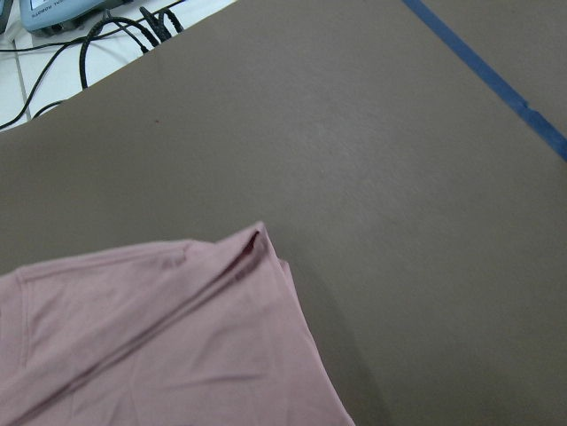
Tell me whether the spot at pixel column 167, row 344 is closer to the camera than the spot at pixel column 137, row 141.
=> Yes
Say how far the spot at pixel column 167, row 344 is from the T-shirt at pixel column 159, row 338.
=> 0.8 centimeters
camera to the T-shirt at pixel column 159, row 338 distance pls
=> 25.2 centimeters
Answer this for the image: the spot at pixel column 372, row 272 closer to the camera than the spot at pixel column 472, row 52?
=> Yes
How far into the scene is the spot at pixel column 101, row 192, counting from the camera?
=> 31.2 centimeters
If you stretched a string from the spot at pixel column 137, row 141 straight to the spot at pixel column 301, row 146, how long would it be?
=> 13.4 centimeters
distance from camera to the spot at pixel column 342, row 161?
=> 27.2 centimeters
